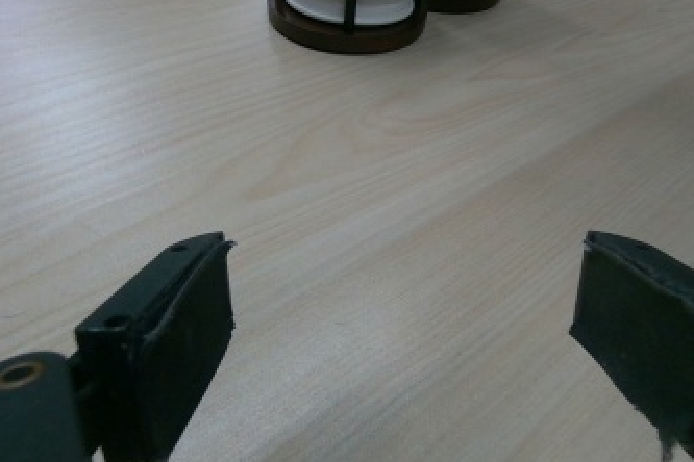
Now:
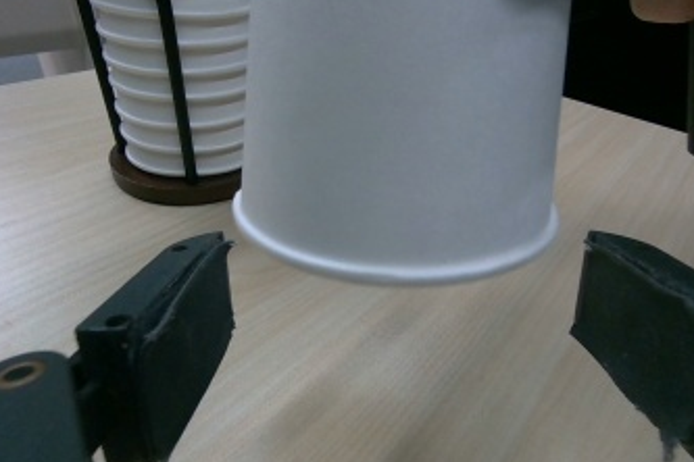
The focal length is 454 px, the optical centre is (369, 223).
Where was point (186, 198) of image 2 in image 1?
[341, 46]
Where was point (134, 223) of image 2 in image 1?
[293, 64]
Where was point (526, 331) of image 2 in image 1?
[674, 217]
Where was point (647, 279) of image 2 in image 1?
on the gripper
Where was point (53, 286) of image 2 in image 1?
[231, 107]
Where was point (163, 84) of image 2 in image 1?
out of view
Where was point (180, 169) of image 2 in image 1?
[340, 16]
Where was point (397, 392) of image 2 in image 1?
[545, 244]
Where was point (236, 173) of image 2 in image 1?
[389, 28]
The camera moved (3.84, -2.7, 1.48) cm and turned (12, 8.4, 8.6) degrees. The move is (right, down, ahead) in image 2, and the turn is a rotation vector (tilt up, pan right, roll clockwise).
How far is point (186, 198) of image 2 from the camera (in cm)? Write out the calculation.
Match in image 1: (341, 46)
Lens distortion: small
With the camera's turn undone = (341, 46) rotated by (-12, -8.4, -8.6) degrees = (258, 156)
Disparity in x = 258 − 186 = 72 px
Pixels from centre = 258 − 369 = -111 px
Depth = (focal length × move right − pixels from centre × move ahead) / disparity = (454 × 3.84 − (-111) × 1.48) / 72 = (1743.36 − (-164.28)) / 72 = 1907.64 / 72 = 26.5 cm
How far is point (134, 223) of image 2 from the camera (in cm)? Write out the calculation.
Match in image 1: (293, 64)
Lens distortion: small
With the camera's turn undone = (293, 64) rotated by (-12, -8.4, -8.6) degrees = (212, 178)
Disparity in x = 212 − 134 = 78 px
Pixels from centre = 212 − 369 = -157 px
Depth = (focal length × move right − pixels from centre × move ahead) / disparity = (454 × 3.84 − (-157) × 1.48) / 78 = (1743.36 − (-232.36)) / 78 = 1975.72 / 78 = 25.3 cm
